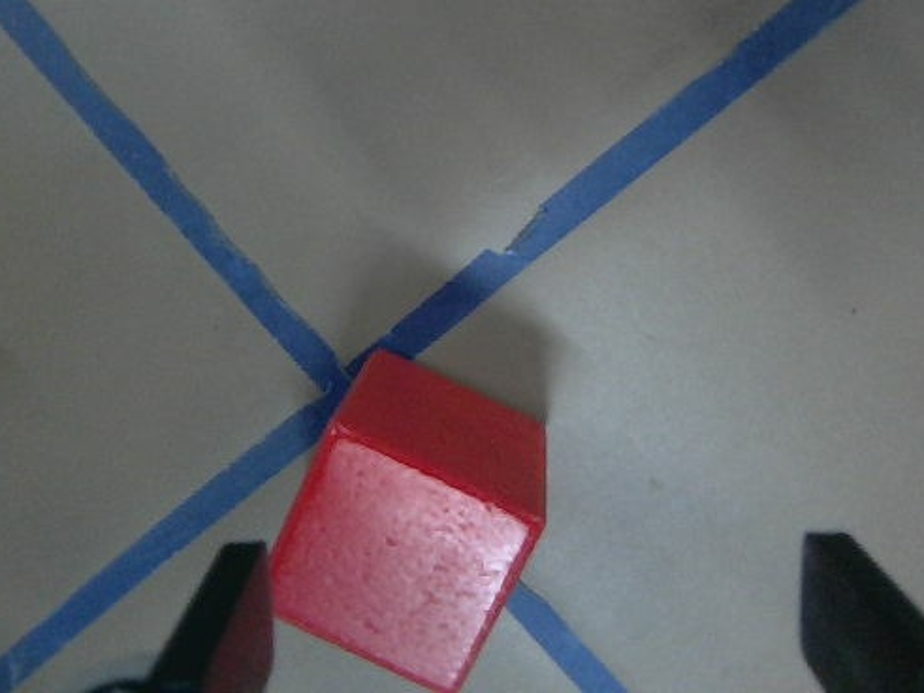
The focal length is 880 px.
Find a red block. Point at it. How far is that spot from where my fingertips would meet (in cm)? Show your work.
Where the fingertips would meet: pixel (529, 556), depth ≈ 16.0 cm
Red block: pixel (413, 531), depth ≈ 18.2 cm
Ahead = object depth - fingertip depth = 18.2 - 16.0 = 2.2 cm
Right of the fingertips ≈ -2.3 cm
Down from the fingertips ≈ 0.3 cm
Distance = √(ahead² + right² + down²) = √(2.2² + (-2.3)² + 0.3²) = 3.2 cm
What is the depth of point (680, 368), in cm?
21.9
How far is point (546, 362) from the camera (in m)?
0.222
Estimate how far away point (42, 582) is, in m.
0.251
